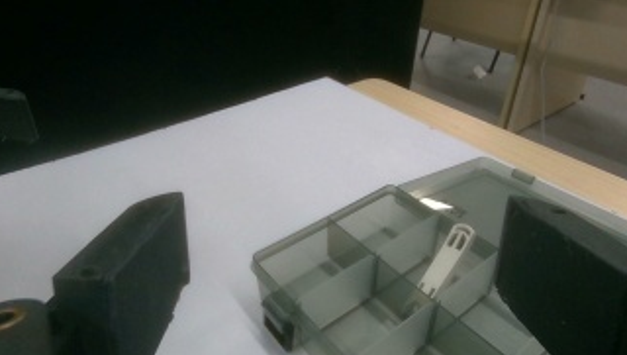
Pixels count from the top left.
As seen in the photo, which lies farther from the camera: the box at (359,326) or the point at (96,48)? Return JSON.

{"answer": "point at (96,48)"}

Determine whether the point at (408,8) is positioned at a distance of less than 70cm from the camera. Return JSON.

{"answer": false}

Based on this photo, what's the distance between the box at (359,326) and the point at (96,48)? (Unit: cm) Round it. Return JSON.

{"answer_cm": 64}

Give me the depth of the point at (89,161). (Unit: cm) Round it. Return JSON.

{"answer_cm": 44}

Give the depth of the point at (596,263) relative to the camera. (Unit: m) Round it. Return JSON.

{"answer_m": 0.06}

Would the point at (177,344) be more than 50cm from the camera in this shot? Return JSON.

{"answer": false}

